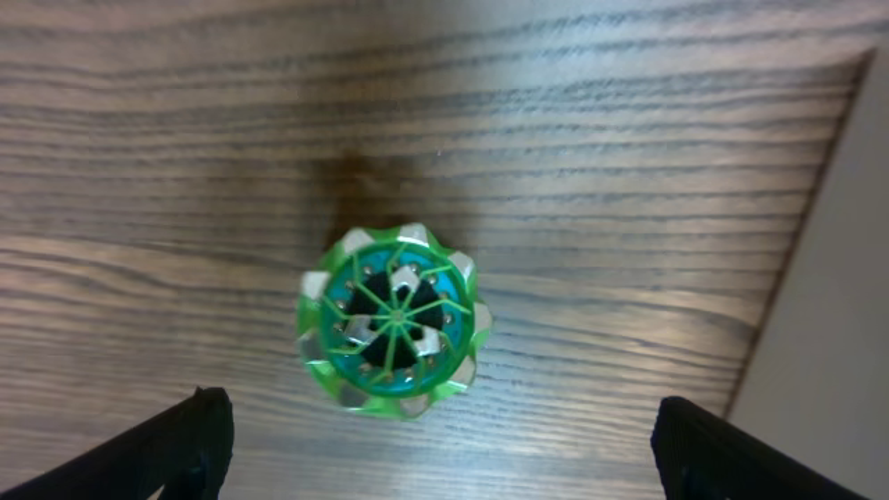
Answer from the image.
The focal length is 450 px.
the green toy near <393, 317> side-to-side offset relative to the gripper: 13 millimetres to the left
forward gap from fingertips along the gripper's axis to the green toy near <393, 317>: 26 millimetres
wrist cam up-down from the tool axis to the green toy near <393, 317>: 6 millimetres up
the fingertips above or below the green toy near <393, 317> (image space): below
